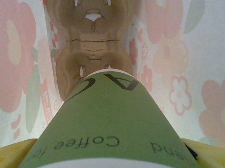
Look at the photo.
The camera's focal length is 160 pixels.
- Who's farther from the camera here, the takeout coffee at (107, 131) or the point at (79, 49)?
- Farther: the point at (79, 49)
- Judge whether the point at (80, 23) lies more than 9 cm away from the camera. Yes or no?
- Yes.
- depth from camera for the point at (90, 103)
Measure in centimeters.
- About 7.2 cm from the camera.
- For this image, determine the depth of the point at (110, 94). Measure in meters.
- I'd estimate 0.077 m.
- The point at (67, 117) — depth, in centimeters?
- Its depth is about 6.6 cm.
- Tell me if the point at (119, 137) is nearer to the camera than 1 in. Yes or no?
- No.
